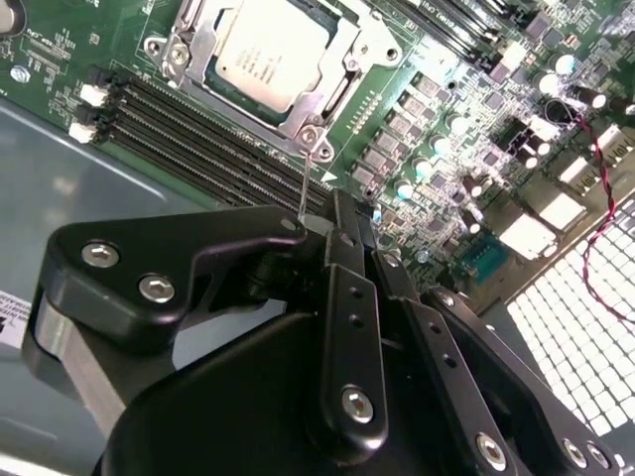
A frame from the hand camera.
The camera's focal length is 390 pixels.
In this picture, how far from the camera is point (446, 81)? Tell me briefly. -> Its depth is about 183 millimeters.
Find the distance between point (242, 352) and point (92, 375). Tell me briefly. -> Just about 25 millimeters.
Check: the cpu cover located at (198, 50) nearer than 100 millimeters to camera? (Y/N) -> N.
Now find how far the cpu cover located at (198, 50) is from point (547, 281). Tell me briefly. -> My estimate is 194 millimeters.
